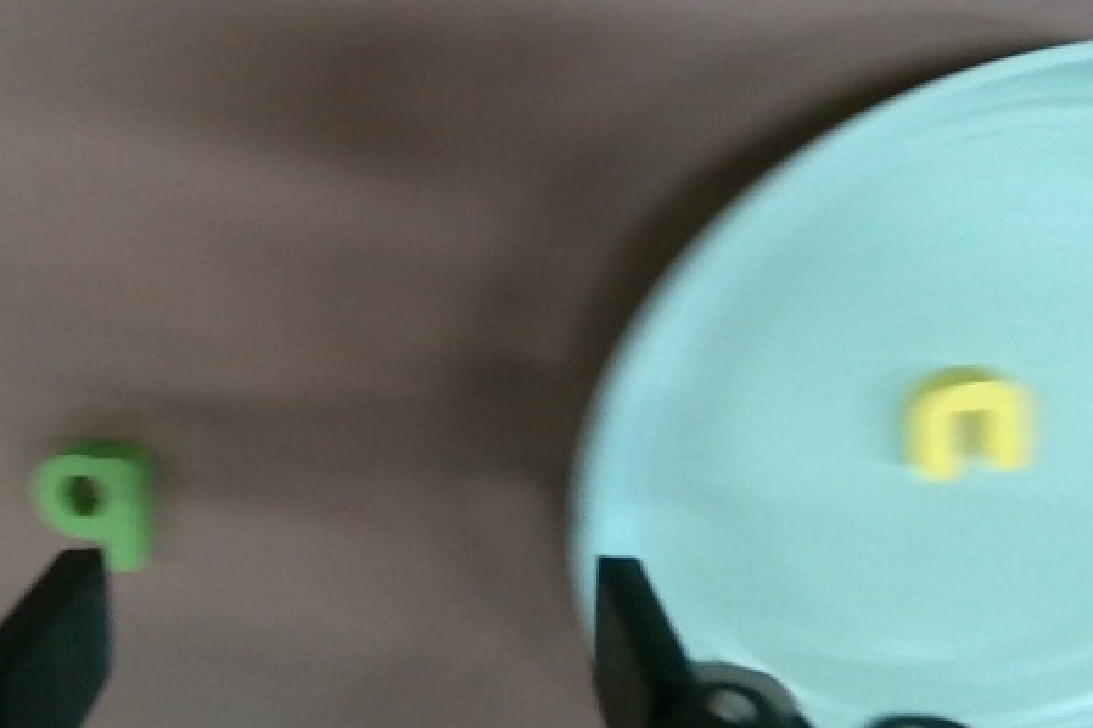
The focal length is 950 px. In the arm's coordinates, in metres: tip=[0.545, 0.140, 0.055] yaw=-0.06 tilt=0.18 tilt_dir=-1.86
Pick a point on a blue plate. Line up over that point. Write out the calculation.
Blue plate: at (994, 220)
Going straight down, the gripper lands at: (382, 423)
Gap right in the picture ~ 0.130 m
Gap up in the picture ~ 0.051 m
Picture right, in the arm's axes = (cos(yaw), sin(yaw)) = (cos(-0.06), sin(-0.06)) = (0.998, -0.060)
Picture up, in the arm's axes = (-sin(yaw), cos(yaw)) = (0.060, 0.998)
Move = gap right * picture right + gap up * picture up = 0.130 * (0.998, -0.060) + 0.051 * (0.060, 0.998) = (0.133, 0.043) m
New position = tip + move = (0.545, 0.140) + (0.133, 0.043) = (0.678, 0.183) m
Distance to move = sqrt(0.133**2 + 0.043**2) = 0.140 m
Lined up already (within 0.02 m)? 0.140 >= 0.02, so no
